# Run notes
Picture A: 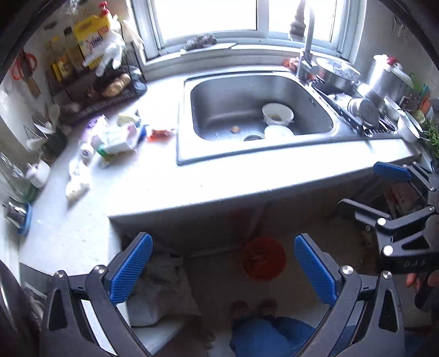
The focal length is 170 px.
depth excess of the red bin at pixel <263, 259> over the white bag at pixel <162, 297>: 22 centimetres
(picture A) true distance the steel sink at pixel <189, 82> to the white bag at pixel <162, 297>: 82 centimetres
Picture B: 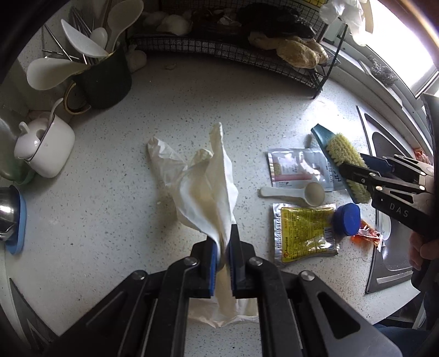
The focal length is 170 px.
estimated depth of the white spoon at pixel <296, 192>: 18 centimetres
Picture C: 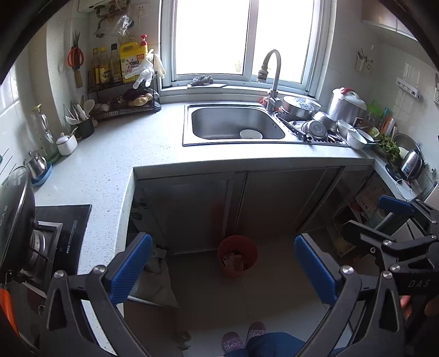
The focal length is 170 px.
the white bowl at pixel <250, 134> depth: 88 centimetres
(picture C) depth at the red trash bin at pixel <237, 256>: 92 centimetres
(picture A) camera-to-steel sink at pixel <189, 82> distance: 48 centimetres
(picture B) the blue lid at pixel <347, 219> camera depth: 16 centimetres
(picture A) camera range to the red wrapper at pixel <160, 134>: 35 centimetres
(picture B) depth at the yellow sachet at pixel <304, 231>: 17 centimetres
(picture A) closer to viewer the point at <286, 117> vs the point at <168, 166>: the point at <168, 166>
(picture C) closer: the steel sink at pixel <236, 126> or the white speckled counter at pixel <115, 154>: the white speckled counter
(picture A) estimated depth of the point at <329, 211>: 74 centimetres
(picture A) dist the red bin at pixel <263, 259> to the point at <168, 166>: 70 centimetres
